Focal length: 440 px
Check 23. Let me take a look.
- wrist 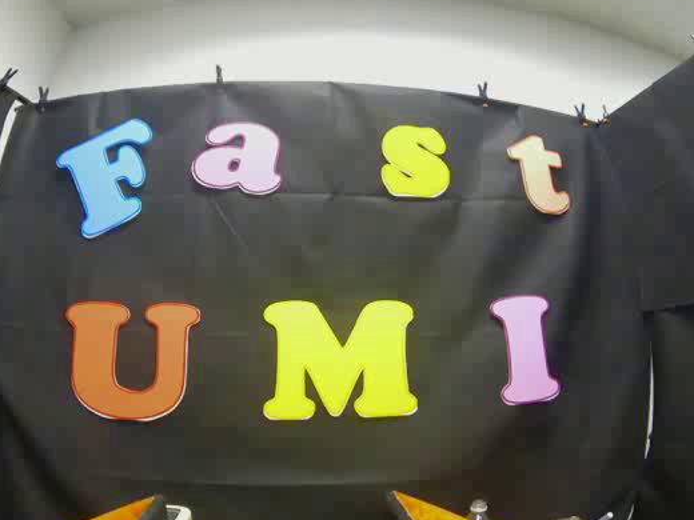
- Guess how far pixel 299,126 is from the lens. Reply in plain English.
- Depth: 106.3 cm.
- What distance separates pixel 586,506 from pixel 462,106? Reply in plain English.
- Just about 127.7 cm.
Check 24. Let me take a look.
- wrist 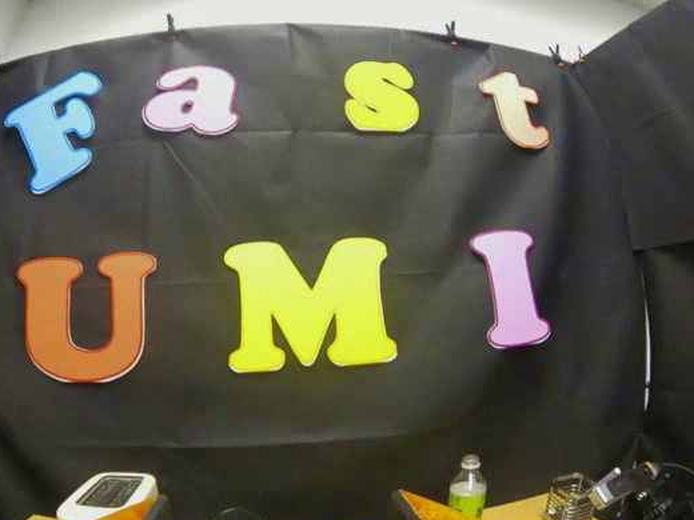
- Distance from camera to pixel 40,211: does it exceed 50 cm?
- Yes
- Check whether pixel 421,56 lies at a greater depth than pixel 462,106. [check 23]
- Yes
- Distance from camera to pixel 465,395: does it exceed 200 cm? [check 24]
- No
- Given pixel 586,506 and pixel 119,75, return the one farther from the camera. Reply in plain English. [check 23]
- That's pixel 119,75.
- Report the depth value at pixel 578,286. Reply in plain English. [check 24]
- Close to 92.1 cm.
